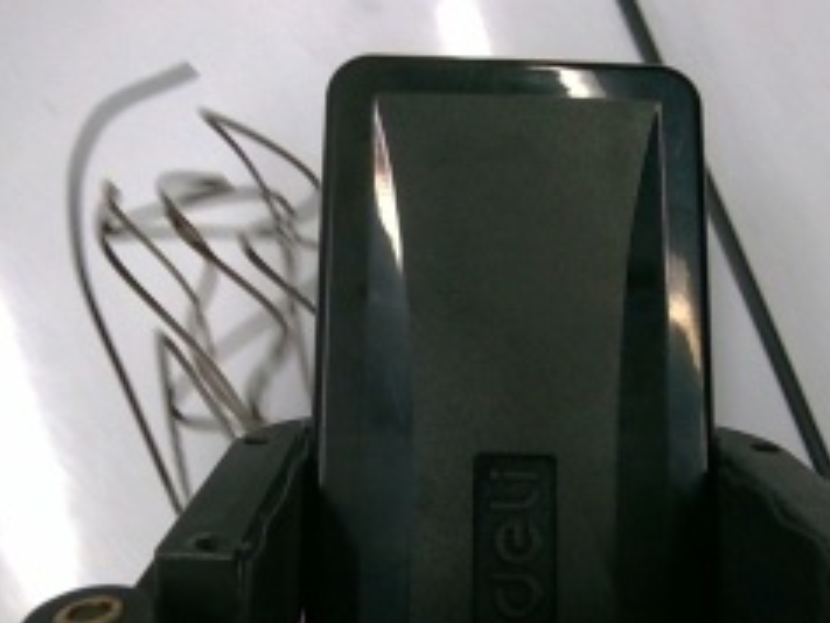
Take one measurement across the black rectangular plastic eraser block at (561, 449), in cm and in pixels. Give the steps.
Real span ≈ 4.1 cm
Endpoints: (320, 449), (705, 449)
Span in pixels = 705 − 320 = 385 px
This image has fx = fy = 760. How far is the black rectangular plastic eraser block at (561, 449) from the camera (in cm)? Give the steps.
Depth = focal length × real span ÷ span in pixels = 760 × 4.1 ÷ 385 = 8.1 cm
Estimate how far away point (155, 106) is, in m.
0.125
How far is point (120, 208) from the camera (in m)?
0.122
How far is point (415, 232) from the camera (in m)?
0.082
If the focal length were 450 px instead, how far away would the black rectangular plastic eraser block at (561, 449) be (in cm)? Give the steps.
Depth = focal length × real span ÷ span in pixels = 450 × 4.1 ÷ 385 = 4.8 cm
